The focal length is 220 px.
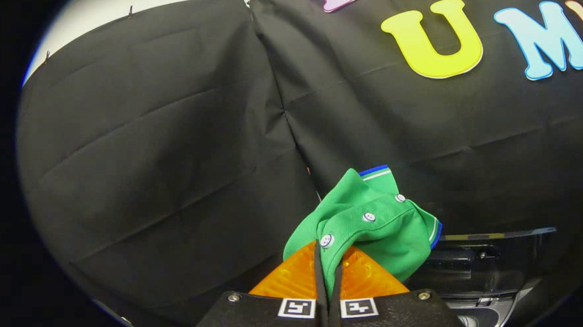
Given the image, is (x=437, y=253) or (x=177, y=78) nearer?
(x=437, y=253)

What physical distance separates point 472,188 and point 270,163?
73.7cm

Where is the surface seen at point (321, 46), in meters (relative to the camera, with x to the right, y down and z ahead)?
(0.094, -0.512, 0.709)

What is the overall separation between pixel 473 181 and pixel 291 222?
0.682 metres

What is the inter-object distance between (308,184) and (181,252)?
0.558m

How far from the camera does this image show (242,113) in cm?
75.6

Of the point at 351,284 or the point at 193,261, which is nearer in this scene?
the point at 351,284

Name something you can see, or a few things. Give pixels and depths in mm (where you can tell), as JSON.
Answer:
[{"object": "green polo shirt", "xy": [366, 222]}, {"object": "washing machine", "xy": [485, 276]}, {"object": "booth wall", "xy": [169, 137], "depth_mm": 610}]

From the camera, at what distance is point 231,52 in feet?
2.474

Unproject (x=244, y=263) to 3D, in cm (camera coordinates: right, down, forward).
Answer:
(-18.4, 40.6, 68.2)

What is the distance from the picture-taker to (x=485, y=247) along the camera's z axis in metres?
0.184

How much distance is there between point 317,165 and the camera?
812mm

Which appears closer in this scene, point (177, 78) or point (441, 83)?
point (441, 83)

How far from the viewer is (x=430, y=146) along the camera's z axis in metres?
0.610

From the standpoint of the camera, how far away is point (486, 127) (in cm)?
46.6

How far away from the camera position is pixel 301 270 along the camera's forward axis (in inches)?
4.12

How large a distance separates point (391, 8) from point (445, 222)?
0.947 metres

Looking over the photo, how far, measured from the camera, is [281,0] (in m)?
0.719
